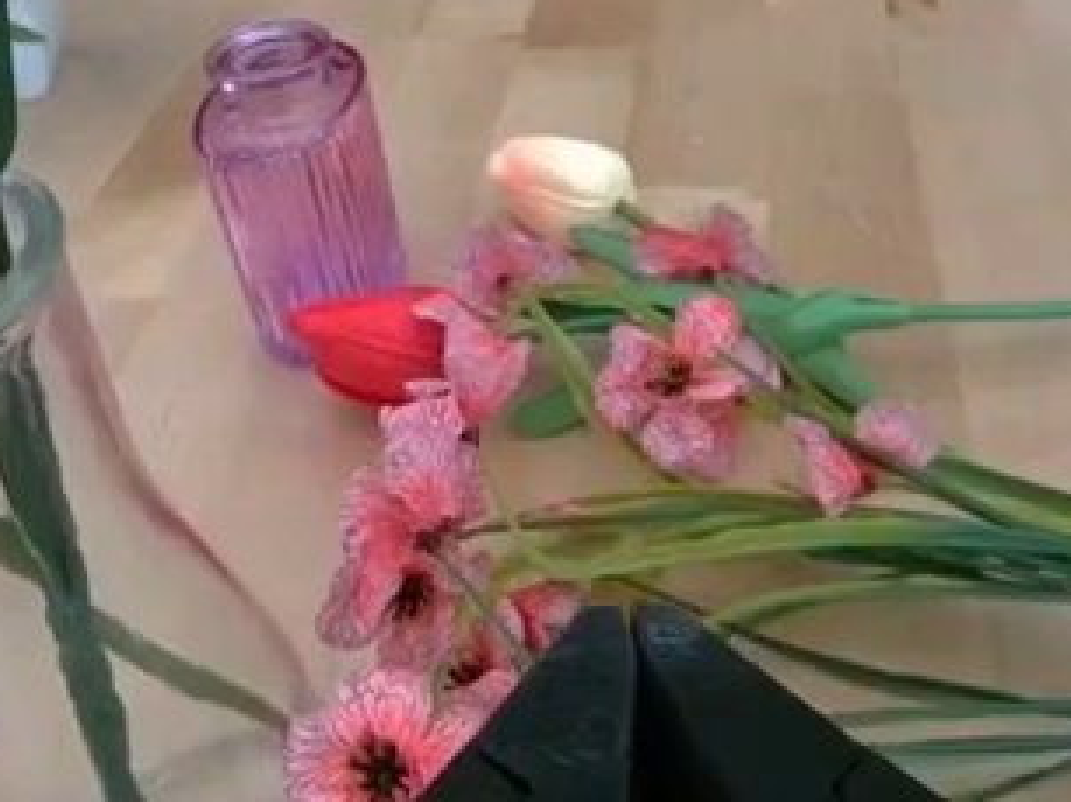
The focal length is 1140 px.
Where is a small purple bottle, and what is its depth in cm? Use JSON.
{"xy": [288, 141], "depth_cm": 29.1}
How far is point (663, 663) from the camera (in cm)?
8.9
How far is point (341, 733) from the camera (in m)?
0.19
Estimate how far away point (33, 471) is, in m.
0.13
